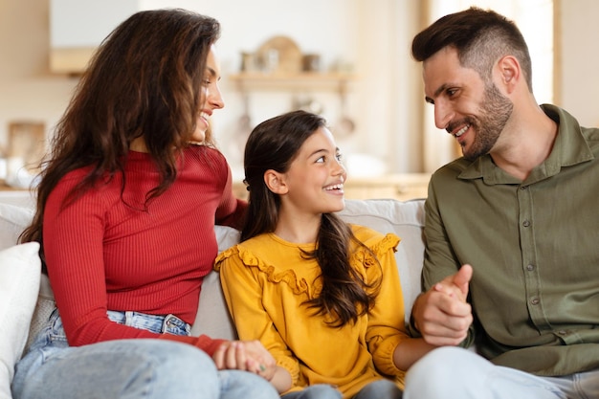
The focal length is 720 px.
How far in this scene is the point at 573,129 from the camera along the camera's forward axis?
5.75ft

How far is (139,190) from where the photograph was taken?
1686mm

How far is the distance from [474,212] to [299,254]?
457mm

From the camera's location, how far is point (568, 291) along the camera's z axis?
165 cm

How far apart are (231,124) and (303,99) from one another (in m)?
0.59

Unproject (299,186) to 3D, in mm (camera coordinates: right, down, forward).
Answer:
(1, -35, 1898)

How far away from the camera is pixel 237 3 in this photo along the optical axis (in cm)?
546

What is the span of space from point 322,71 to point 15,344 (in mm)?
4206

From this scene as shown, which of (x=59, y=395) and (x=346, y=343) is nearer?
(x=59, y=395)

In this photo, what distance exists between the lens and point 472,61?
6.01 feet

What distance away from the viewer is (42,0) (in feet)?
18.0

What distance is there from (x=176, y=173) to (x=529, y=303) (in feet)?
2.87

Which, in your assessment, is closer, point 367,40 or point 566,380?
point 566,380

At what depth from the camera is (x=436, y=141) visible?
204 inches

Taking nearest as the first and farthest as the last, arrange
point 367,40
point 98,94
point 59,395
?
point 59,395
point 98,94
point 367,40

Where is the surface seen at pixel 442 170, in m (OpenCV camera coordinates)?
(0.38, -0.08, 1.91)

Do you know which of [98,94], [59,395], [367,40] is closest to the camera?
[59,395]

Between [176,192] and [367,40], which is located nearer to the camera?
[176,192]

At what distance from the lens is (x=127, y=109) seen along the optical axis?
163 cm

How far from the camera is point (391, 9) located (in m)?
5.50

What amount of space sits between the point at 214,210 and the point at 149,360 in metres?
0.69

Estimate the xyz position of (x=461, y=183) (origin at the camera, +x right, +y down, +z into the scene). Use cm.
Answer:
(42, -4, 185)

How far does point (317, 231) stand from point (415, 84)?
384 centimetres
